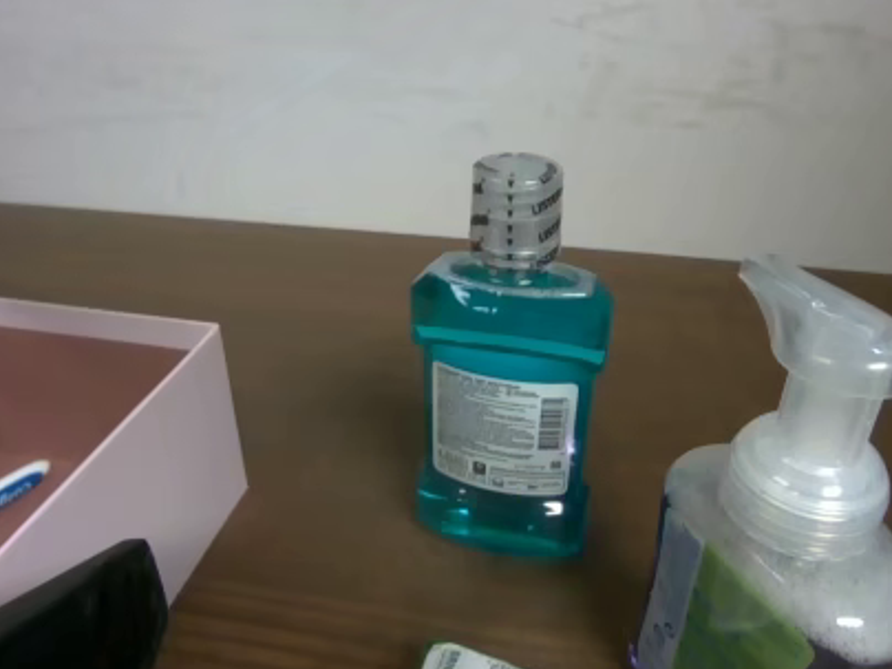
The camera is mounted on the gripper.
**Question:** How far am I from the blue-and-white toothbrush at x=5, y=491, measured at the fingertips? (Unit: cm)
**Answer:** 33 centimeters

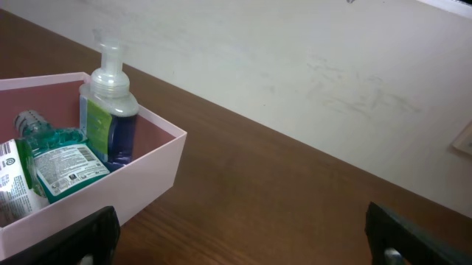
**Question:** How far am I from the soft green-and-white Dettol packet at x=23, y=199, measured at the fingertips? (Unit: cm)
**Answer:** 21 centimeters

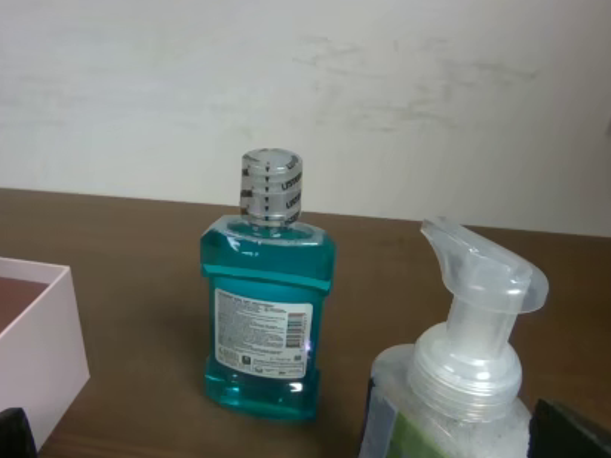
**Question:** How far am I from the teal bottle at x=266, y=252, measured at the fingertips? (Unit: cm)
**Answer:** 17 centimeters

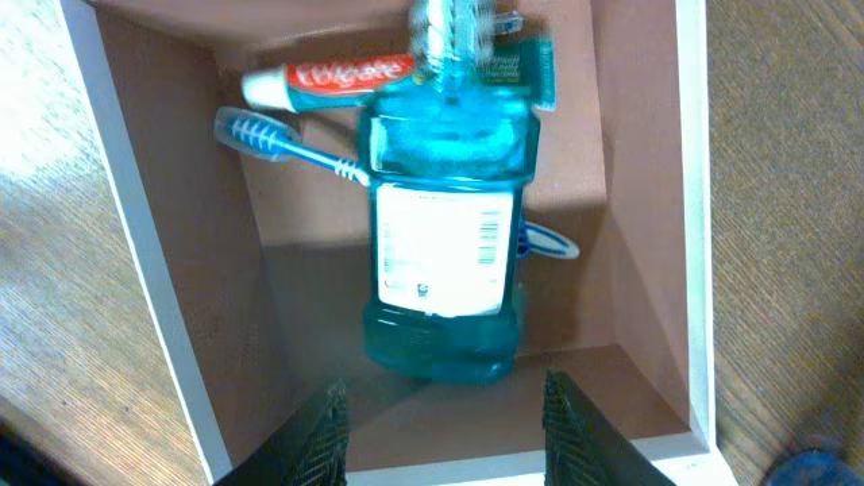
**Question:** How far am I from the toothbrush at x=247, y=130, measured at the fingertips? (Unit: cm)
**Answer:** 17 centimeters

